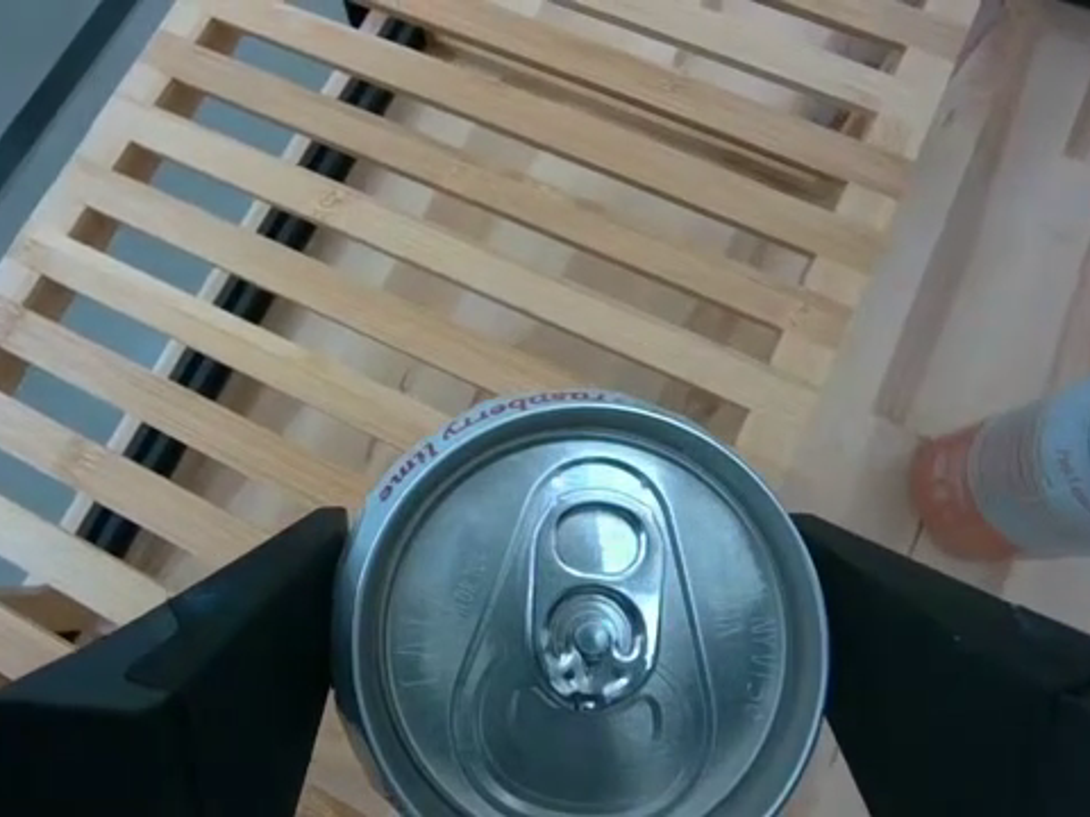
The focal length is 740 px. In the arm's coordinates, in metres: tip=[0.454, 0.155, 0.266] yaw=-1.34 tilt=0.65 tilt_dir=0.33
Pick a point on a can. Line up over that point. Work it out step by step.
Can: pixel (580, 634)
Where the gripper would land: (567, 543)
Gap right in the image ≈ 0.001 m
Gap up in the image ≈ -0.014 m
Image right, in the arm's axes = (cos(yaw), sin(yaw)) = (cos(-1.34), sin(-1.34)) = (0.229, -0.973)
Image up, in the arm's axes = (-sin(yaw), cos(yaw)) = (0.973, 0.229)
Move = gap right × image right + gap up × image up = 0.001 × (0.229, -0.973) + (-0.014) × (0.973, 0.229) = (-0.013, -0.004) m
Target = tip + move = (0.454, 0.155) + (-0.013, -0.004) = (0.441, 0.151) m
Distance to move = √((-0.013)² + (-0.004)²) = 0.014 m
Already lined up (within 0.02 m)? 0.014 < 0.02, so yes
